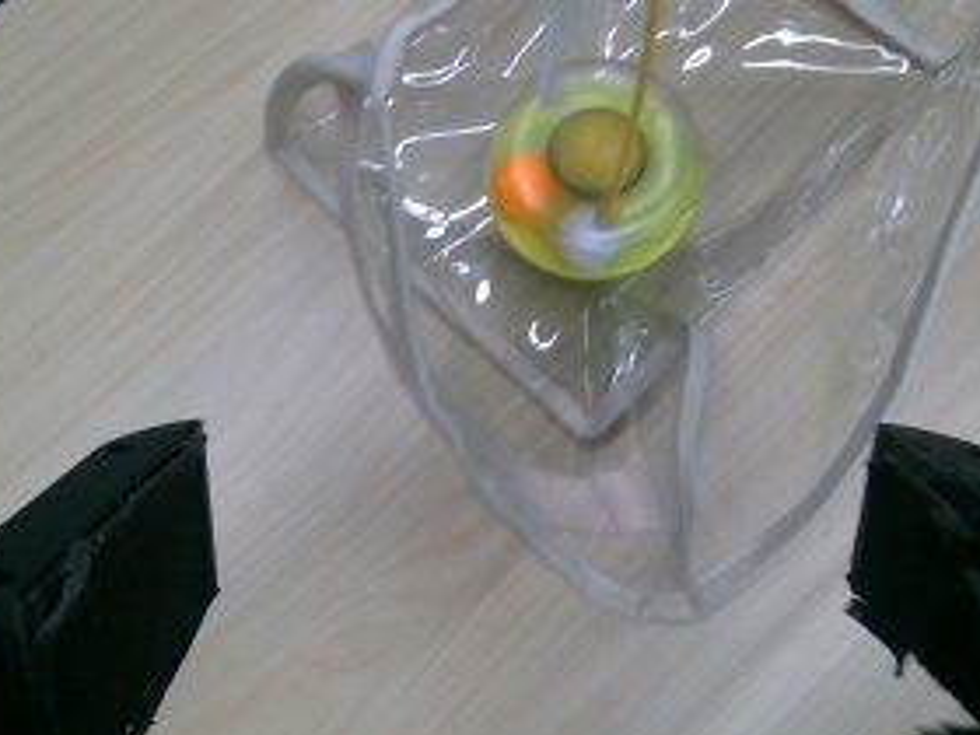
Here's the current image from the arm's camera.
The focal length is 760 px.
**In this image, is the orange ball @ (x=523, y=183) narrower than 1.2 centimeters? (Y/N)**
N

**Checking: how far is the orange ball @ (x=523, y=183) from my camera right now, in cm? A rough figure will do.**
30 centimeters

